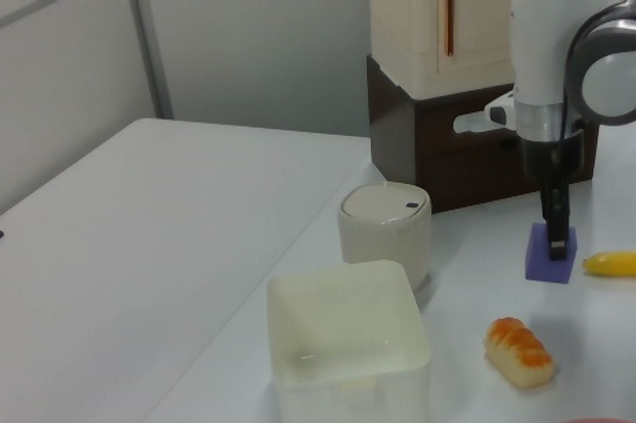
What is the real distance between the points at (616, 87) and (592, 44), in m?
0.050
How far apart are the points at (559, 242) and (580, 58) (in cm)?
29.4
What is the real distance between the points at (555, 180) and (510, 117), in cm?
9.7
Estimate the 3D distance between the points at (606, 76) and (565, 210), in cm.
21.9
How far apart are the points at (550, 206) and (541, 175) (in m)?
0.043
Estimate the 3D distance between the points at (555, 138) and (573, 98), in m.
0.112
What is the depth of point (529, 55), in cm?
95.7
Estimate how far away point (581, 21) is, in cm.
93.6
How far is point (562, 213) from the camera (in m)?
1.049
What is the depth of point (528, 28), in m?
0.940
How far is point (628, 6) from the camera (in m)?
0.913
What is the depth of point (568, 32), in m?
0.936
